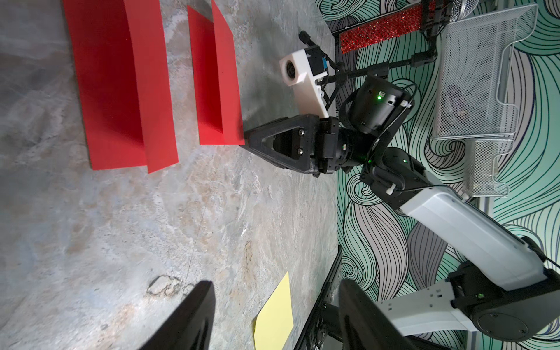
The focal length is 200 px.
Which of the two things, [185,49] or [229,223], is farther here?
[229,223]

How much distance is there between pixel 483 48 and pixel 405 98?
19.52 inches

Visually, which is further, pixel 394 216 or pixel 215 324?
pixel 394 216

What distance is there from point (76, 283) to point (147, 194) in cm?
6.3

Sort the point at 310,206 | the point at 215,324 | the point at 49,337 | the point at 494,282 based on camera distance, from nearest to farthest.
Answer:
the point at 49,337, the point at 215,324, the point at 494,282, the point at 310,206

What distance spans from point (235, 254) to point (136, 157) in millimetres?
153

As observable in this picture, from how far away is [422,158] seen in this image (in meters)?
0.643

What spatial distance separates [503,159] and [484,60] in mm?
264

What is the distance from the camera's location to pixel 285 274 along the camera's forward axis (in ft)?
1.217

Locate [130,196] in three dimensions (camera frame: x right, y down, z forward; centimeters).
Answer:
(-10.9, 1.3, 14.6)

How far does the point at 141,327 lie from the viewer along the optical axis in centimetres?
15.3

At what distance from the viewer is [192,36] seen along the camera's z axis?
18.9 centimetres

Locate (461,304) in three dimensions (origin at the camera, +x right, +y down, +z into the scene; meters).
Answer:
(0.304, 0.193, 0.319)

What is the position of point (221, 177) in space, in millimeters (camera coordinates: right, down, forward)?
(-63, -1, 223)

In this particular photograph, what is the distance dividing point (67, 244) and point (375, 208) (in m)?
0.794

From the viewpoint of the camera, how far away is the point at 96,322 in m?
0.130

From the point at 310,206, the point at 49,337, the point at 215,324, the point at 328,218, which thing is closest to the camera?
the point at 49,337

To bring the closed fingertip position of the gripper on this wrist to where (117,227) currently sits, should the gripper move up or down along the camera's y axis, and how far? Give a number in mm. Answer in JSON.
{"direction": "up", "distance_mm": 18}

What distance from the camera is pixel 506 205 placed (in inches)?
22.18

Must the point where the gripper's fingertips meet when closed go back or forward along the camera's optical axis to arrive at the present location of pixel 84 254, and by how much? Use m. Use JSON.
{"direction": "forward", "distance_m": 0.029}

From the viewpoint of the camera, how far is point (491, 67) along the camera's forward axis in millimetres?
493

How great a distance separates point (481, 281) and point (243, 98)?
43.7 centimetres

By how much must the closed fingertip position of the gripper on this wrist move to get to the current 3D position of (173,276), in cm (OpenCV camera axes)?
(-9.2, 3.1, 8.0)

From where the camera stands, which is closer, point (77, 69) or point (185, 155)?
point (77, 69)

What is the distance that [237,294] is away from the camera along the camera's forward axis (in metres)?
0.251

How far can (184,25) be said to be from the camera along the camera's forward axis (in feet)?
0.601

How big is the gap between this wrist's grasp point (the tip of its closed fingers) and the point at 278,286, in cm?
28.1
